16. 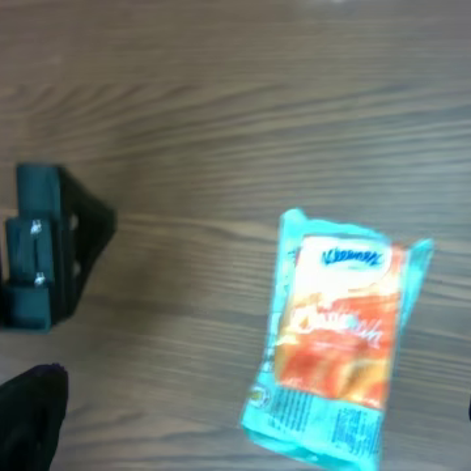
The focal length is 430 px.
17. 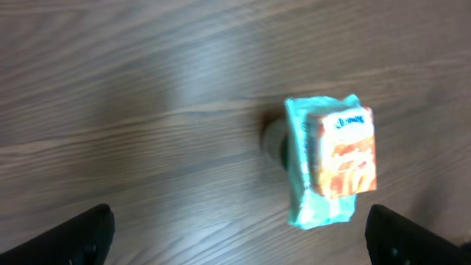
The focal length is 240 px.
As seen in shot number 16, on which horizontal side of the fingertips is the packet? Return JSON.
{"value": "right"}
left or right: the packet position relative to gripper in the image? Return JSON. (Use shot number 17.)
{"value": "right"}
